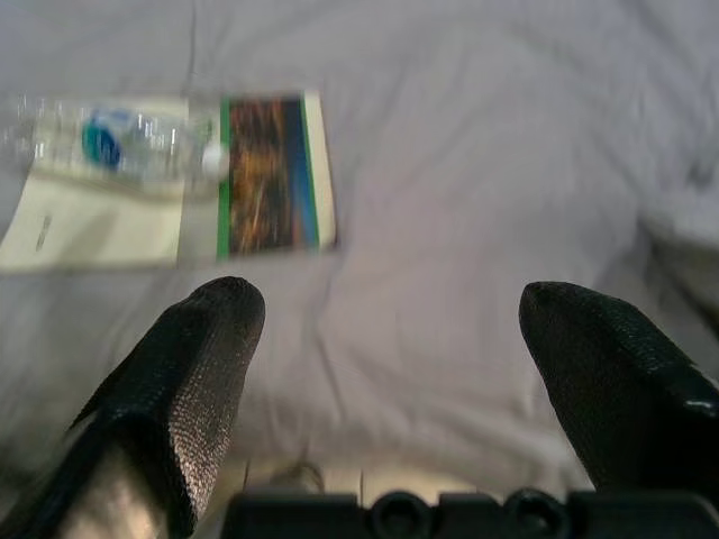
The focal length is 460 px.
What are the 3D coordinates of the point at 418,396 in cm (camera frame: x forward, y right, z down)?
(35.0, 4.7, 10.1)

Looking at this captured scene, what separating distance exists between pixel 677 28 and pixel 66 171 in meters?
0.741

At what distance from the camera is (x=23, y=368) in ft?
1.095

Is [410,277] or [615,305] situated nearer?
[615,305]

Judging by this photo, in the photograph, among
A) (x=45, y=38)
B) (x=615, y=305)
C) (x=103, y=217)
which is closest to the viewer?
(x=615, y=305)

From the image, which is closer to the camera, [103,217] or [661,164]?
[103,217]

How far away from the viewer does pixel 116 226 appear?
1.293ft

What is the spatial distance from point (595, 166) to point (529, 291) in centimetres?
42.3

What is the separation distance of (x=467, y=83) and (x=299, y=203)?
26.0cm

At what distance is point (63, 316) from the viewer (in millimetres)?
351

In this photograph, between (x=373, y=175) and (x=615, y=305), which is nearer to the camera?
(x=615, y=305)

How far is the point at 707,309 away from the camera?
0.361m

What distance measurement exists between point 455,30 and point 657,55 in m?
0.250

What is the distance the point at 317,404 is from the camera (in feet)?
1.116

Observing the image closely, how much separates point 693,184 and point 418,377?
326mm

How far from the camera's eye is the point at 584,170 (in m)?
0.458

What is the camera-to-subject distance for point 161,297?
1.195 feet

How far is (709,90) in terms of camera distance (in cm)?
52.3

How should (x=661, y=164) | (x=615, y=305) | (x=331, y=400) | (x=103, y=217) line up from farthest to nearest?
1. (x=661, y=164)
2. (x=103, y=217)
3. (x=331, y=400)
4. (x=615, y=305)

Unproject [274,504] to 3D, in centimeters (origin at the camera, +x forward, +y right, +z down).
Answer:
(5.1, -0.9, 2.7)

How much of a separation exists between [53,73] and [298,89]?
0.856 ft

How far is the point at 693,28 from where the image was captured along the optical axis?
59.7 centimetres

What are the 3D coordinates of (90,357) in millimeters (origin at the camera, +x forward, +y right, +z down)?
(338, -198, 68)
